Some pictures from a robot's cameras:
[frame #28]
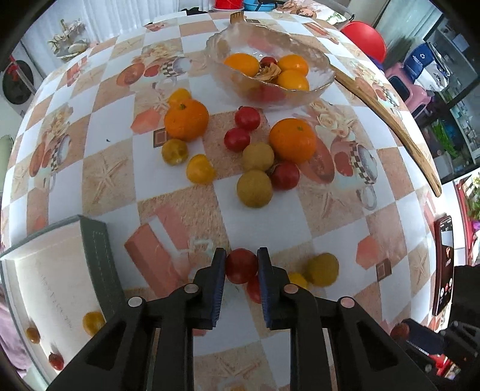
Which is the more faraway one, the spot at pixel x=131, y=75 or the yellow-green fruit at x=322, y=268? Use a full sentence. Of the spot at pixel x=131, y=75 and the yellow-green fruit at x=322, y=268, the one sitting further away is the spot at pixel x=131, y=75.
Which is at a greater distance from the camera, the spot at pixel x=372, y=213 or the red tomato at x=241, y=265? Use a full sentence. Between the spot at pixel x=372, y=213 and the red tomato at x=241, y=265, the more distant from the lens is the spot at pixel x=372, y=213.
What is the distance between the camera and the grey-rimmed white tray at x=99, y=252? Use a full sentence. Seen from the camera, the grey-rimmed white tray at x=99, y=252 lies at a depth of 10.2 centimetres.
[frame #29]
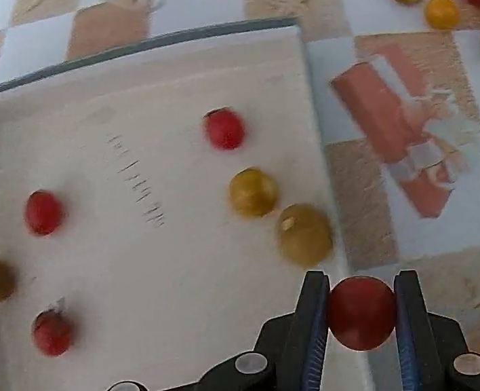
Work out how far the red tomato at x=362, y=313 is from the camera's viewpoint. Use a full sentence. The estimated depth of the red tomato at x=362, y=313 from the camera is 10.7 centimetres.
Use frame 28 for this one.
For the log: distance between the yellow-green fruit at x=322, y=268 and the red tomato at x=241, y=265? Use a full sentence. The direct distance between the yellow-green fruit at x=322, y=268 and the red tomato at x=241, y=265 works out to 5.9 centimetres.
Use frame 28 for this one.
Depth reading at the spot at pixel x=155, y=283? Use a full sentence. Seen from the camera, the spot at pixel x=155, y=283 lies at a depth of 12.0 centimetres.
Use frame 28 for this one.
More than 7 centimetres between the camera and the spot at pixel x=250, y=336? Yes.
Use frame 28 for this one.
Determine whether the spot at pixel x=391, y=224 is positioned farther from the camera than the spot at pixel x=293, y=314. Yes.
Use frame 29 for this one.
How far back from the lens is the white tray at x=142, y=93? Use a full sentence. From where the picture was taken, the white tray at x=142, y=93 is about 23.6 centimetres away.
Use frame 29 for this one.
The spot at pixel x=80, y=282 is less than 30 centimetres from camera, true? Yes.
